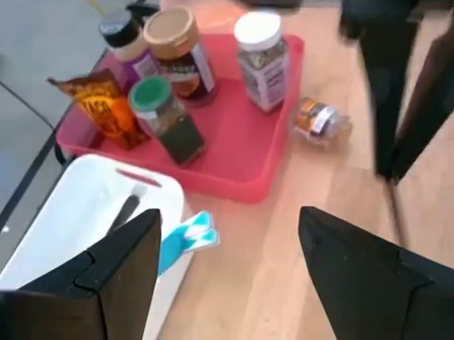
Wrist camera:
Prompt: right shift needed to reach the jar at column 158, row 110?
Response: no

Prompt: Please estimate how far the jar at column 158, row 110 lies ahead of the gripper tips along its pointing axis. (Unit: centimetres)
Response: 20.7

